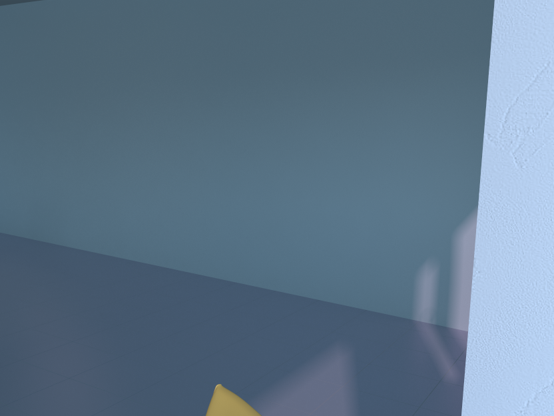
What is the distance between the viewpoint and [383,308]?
4.16 meters

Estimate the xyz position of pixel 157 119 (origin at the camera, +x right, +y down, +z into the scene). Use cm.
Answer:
(-105, -78, 520)

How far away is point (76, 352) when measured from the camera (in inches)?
128

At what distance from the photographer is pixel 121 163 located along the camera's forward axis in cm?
550

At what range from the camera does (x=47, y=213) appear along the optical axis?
620 cm

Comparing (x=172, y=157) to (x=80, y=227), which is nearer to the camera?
(x=172, y=157)

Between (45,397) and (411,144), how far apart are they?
2729 mm

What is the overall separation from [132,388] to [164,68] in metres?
3.15

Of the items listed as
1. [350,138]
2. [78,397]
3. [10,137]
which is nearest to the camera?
[78,397]

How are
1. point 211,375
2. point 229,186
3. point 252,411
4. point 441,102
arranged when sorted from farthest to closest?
1. point 229,186
2. point 441,102
3. point 211,375
4. point 252,411

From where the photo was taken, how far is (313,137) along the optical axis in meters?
4.41

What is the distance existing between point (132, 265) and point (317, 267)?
188 centimetres

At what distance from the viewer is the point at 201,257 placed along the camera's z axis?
5058 millimetres

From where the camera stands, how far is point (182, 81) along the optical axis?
199 inches

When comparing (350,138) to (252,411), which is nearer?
(252,411)

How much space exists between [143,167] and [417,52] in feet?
8.59

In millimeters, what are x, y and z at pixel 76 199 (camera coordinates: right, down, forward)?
(-2024, -84, 5917)

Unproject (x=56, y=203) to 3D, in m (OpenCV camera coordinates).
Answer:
(-2.29, -0.05, 6.10)

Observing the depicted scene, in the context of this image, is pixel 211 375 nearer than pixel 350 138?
Yes

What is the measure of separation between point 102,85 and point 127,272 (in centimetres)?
181

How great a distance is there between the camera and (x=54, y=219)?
6.14 m

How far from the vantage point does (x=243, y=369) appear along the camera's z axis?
3.11 metres

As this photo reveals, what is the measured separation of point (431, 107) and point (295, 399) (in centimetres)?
220
